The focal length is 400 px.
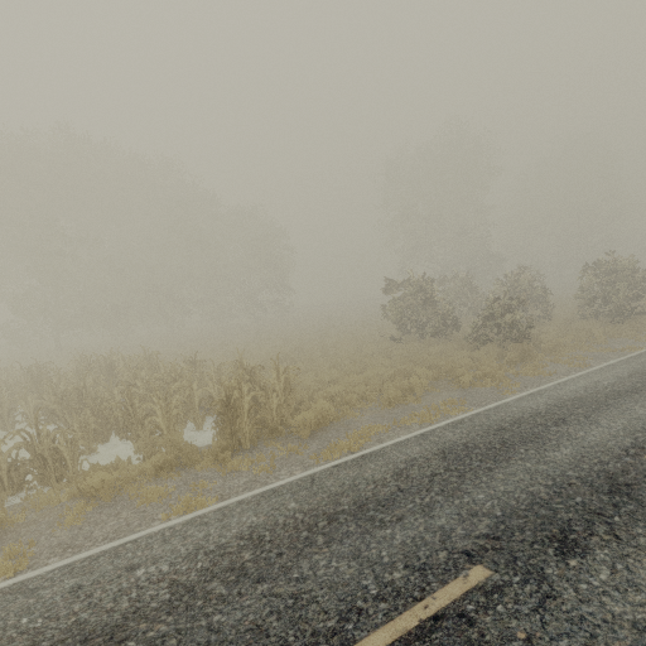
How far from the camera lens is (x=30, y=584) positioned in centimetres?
483

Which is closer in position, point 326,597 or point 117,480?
point 326,597

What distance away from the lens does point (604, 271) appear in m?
21.7

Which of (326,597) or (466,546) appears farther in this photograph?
(466,546)

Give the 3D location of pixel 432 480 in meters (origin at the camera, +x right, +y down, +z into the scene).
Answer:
(1.77, 2.58, 6.51)

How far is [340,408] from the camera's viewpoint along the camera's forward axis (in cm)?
1160

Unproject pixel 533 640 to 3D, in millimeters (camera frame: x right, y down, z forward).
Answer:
(1853, 2816, 3484)

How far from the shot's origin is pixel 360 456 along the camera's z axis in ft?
25.8

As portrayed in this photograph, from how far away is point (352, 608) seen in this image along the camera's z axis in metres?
3.96

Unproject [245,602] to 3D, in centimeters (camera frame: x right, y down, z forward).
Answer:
(-84, 303, 416)

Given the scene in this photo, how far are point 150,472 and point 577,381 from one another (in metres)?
11.3

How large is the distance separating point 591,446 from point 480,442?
181cm

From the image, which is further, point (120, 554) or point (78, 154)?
point (78, 154)

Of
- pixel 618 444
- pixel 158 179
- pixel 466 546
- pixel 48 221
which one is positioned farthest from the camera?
pixel 158 179

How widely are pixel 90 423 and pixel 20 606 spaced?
6.49 meters

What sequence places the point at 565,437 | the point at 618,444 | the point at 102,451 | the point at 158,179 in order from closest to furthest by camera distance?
the point at 618,444
the point at 565,437
the point at 102,451
the point at 158,179

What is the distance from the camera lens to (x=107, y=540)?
593 cm
